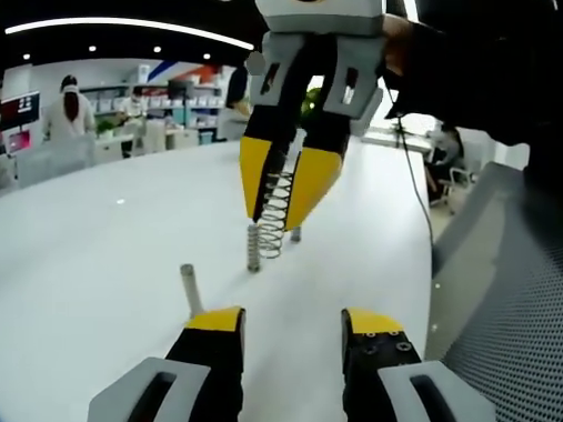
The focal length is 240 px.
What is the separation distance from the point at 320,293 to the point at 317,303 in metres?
0.016

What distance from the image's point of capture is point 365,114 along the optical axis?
4.54 inches

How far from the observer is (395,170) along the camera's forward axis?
34.80 inches

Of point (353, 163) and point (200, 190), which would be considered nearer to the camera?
point (200, 190)

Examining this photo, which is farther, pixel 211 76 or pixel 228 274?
pixel 211 76

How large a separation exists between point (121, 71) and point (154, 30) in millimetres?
943

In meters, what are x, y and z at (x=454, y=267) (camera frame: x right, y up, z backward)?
(0.228, -0.079, -0.245)

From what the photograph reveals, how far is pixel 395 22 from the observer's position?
13.6 centimetres

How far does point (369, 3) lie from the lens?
0.269 feet

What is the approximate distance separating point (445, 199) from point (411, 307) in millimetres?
3507

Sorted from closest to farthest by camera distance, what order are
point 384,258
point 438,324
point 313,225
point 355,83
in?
1. point 355,83
2. point 438,324
3. point 384,258
4. point 313,225

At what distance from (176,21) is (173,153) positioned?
3603mm

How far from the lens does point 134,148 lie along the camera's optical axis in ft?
8.247

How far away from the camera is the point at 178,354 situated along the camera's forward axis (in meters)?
0.067

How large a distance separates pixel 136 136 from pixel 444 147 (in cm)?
426.5

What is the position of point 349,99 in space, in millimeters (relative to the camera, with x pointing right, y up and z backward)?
(38, 63, -118)

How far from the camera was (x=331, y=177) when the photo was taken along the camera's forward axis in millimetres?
119

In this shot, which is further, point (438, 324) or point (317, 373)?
point (438, 324)

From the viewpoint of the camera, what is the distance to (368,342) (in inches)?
2.86

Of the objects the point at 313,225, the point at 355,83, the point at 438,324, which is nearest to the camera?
the point at 355,83

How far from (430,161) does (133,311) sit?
3.661 metres

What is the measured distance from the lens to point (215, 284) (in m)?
0.241

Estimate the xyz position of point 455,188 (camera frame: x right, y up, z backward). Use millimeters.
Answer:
(2580, 309, -2778)
